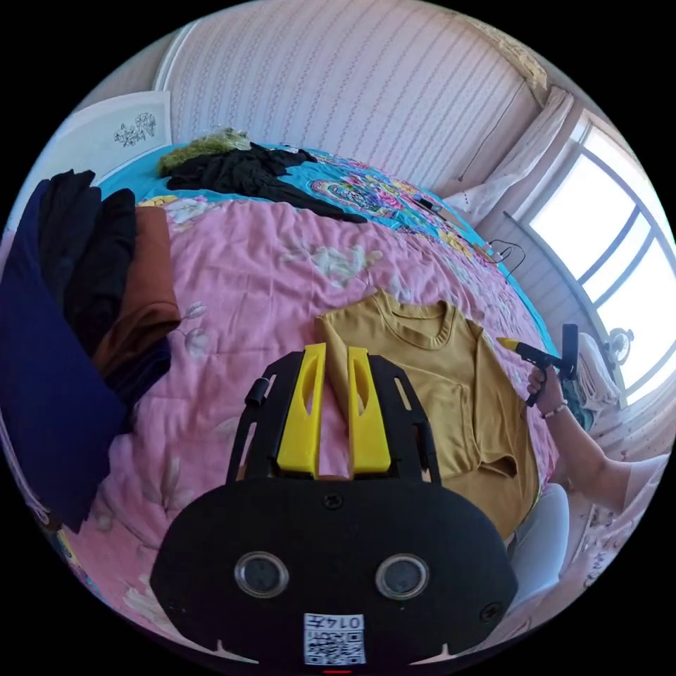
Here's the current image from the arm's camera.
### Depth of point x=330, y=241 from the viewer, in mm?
around 408 mm

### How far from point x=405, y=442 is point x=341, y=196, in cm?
around 80.7 cm

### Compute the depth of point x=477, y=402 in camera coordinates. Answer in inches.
around 12.8 in

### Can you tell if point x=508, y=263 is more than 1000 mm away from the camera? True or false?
true

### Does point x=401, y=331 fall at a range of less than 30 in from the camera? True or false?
true

